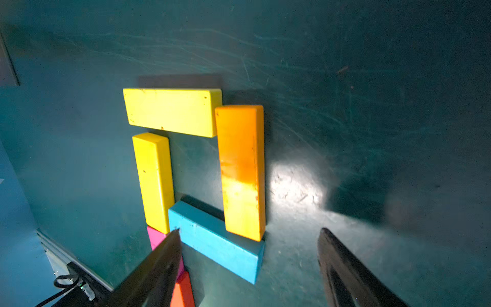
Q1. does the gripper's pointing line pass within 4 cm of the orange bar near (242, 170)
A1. yes

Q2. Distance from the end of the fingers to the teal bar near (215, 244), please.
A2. 5.9 cm

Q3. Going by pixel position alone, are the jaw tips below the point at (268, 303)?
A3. no

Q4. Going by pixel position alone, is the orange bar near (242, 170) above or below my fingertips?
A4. above

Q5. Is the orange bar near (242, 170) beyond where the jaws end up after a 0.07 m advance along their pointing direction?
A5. no

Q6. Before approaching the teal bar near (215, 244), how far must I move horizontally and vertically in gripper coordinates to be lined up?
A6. left 2.6 cm, down 4.3 cm

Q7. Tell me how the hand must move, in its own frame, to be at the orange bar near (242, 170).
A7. left 0.3 cm, up 2.5 cm, forward 3.2 cm

